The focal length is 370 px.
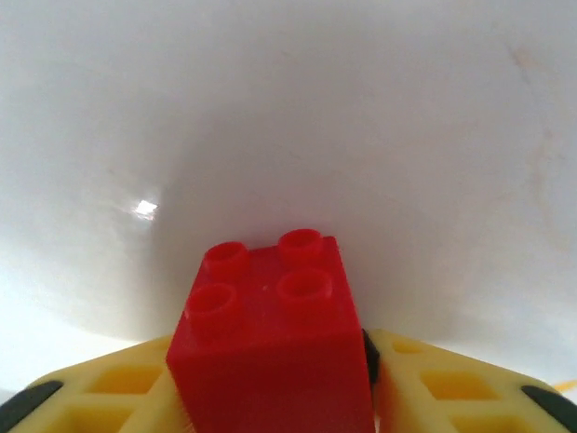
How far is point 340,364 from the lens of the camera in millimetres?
61

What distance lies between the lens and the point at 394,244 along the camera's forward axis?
0.279ft

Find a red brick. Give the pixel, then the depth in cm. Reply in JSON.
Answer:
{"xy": [273, 345], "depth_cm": 5.9}

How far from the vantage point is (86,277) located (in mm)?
88

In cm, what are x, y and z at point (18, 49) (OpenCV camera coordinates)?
(-5.1, -3.1, 6.7)

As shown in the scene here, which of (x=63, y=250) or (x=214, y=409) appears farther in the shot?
(x=63, y=250)

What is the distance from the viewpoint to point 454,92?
7.1 centimetres

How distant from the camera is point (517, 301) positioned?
9.2 cm

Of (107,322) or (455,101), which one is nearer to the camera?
(455,101)

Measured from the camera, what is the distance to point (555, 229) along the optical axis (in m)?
0.084

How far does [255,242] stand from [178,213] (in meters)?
0.019

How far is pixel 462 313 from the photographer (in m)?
0.093

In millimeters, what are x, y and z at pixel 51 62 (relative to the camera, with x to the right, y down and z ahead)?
(-45, -29, 68)

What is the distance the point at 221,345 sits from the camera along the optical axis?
6.0cm

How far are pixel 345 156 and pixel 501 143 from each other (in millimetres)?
32

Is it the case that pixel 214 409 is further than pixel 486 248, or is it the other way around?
pixel 486 248

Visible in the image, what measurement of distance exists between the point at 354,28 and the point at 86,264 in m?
0.079

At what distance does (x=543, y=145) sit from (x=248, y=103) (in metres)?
0.061
